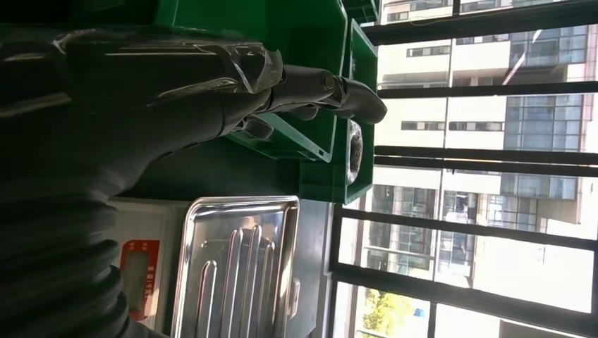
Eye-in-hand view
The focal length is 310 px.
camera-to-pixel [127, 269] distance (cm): 21.4
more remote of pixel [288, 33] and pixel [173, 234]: pixel [288, 33]
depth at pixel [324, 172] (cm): 54.0
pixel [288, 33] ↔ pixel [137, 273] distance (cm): 39.7
